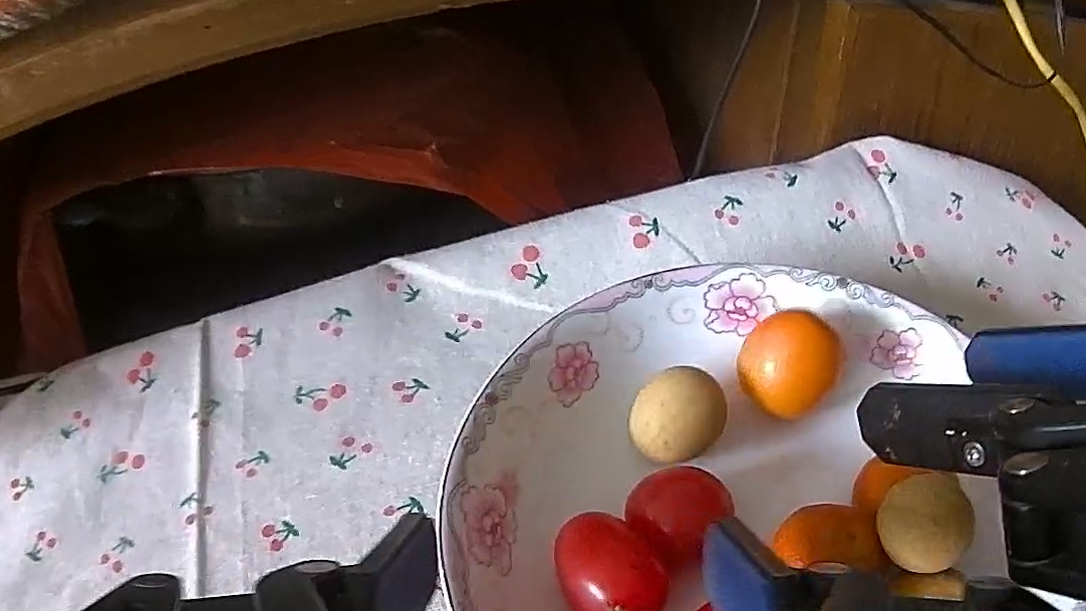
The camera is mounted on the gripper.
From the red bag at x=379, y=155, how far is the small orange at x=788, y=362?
About 0.175 m.

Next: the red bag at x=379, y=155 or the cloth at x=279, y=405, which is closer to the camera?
The cloth, I think.

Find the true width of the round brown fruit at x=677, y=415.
It's about 0.030 m across.

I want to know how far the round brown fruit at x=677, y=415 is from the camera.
Depth: 0.212 m.

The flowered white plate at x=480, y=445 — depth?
Looks like 0.194 m.

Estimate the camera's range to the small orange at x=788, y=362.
Approximately 0.214 m.

